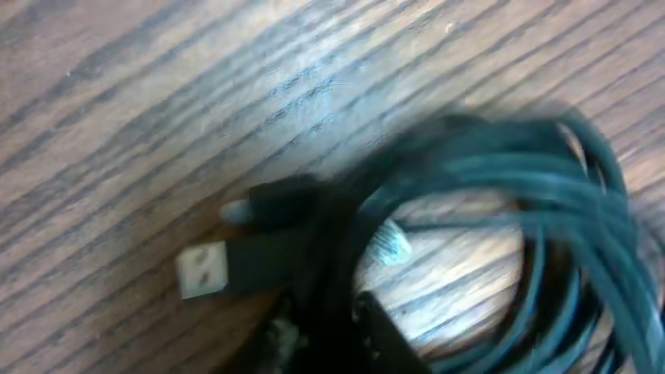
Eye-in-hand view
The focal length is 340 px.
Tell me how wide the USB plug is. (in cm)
Roughly 1.6 cm.

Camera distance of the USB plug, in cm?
Around 9.4 cm.

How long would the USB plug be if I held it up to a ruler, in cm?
I make the USB plug about 3.3 cm.

